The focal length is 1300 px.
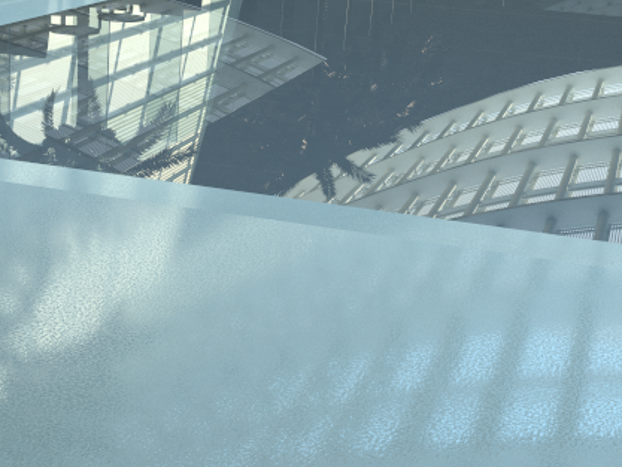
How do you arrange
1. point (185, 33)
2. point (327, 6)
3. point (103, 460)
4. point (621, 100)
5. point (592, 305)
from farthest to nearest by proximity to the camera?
point (327, 6) > point (185, 33) > point (621, 100) > point (592, 305) > point (103, 460)

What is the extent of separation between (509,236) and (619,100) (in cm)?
428

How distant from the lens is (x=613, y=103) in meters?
9.99

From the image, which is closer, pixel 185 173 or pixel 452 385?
pixel 452 385

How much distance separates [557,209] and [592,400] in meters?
2.65

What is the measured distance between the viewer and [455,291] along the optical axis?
5234mm

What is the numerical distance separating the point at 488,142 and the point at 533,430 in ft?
14.7

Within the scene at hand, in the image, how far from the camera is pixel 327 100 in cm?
930

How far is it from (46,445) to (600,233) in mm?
3592

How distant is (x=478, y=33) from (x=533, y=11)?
100 inches

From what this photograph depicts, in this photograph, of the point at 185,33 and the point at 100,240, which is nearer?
the point at 100,240

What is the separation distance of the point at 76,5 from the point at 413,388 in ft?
33.1

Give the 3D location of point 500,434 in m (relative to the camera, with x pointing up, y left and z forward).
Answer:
(-0.61, -0.57, 3.94)

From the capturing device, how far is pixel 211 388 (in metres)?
4.08

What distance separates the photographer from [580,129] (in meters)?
8.94

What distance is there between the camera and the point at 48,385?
13.1ft

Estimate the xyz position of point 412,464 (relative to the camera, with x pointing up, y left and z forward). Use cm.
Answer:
(-66, -29, 368)

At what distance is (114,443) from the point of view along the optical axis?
363cm

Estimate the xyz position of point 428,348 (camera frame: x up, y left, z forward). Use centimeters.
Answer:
(-41, -41, 459)

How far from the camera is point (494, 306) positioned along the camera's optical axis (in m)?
5.09

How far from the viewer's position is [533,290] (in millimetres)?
5332

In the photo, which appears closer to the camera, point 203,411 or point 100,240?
point 203,411

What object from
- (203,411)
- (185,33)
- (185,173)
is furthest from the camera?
(185,33)
